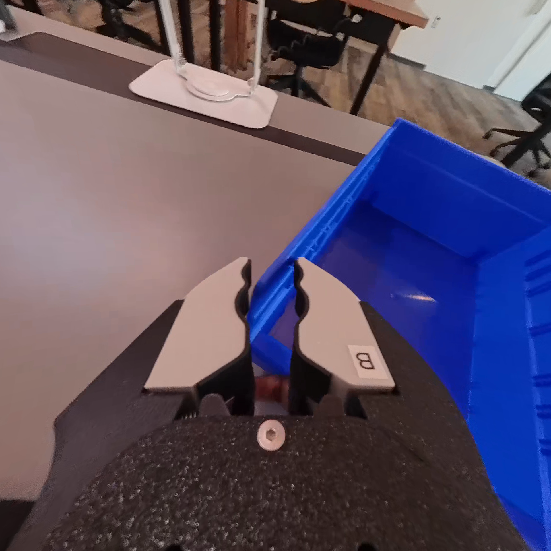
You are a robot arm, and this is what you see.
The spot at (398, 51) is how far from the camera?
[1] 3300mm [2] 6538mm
[1]
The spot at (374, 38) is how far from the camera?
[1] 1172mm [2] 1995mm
[1]
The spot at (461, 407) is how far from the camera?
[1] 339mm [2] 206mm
[2]
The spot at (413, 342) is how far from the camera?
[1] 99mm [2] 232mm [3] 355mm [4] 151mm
[2]
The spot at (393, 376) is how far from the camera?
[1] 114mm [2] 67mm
[2]
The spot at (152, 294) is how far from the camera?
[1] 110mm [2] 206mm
[2]
